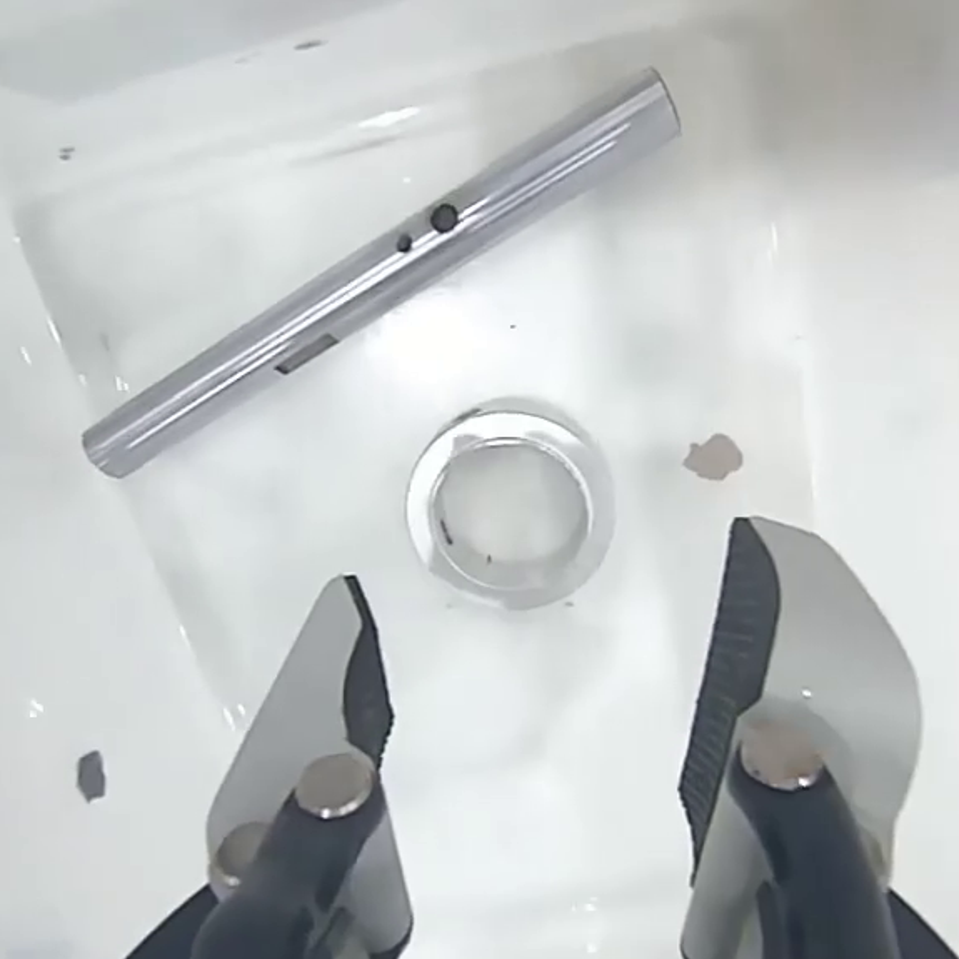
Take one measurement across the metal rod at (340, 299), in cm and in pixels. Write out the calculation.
Physical size ≈ 16.1 cm
Edges: (87, 456), (669, 97)
Apparent size = sqrt((669 - 87)^2 + (456 - 97)^2) = 684 px
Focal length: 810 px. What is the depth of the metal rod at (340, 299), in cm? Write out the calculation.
Depth = focal length * physical size / apparent size = 810 * 16.1 / 684 = 19.1 cm
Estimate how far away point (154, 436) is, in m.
0.20
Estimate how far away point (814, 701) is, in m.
0.09
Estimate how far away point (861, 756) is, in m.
0.09
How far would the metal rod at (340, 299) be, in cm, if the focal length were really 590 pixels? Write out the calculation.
Depth = focal length * physical size / apparent size = 590 * 16.1 / 684 = 13.9 cm
